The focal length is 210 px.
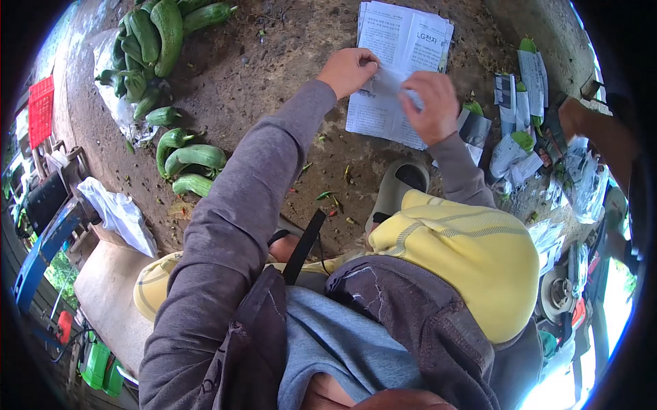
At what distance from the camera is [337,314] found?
0.173 metres

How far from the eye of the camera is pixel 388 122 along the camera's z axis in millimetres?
380

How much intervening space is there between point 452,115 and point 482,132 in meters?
0.154

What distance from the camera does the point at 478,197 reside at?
262mm

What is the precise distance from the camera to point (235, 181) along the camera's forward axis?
21.4 cm

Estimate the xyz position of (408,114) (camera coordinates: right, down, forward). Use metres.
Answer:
(0.125, -0.139, 0.277)

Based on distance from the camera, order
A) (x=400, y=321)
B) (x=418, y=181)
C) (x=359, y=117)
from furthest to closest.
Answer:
(x=418, y=181)
(x=359, y=117)
(x=400, y=321)

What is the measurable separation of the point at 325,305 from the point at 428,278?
0.343 ft

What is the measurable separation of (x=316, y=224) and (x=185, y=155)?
0.379 m

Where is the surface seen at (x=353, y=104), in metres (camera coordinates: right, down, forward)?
(0.056, -0.200, 0.377)

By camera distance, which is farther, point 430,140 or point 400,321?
point 430,140

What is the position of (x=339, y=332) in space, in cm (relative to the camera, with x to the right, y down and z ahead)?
(1.2, 11.5, 16.5)

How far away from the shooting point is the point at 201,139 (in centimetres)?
45.6

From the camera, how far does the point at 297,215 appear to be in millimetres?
577

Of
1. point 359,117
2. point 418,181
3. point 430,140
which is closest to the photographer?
point 430,140

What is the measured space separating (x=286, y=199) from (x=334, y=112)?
25.8 cm

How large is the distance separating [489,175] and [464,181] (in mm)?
240

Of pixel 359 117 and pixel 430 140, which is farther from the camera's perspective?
pixel 359 117

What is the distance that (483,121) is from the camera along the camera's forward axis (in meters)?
0.304

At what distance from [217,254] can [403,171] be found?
38.2cm

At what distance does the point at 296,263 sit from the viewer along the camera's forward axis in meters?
0.315

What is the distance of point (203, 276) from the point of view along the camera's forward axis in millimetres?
170
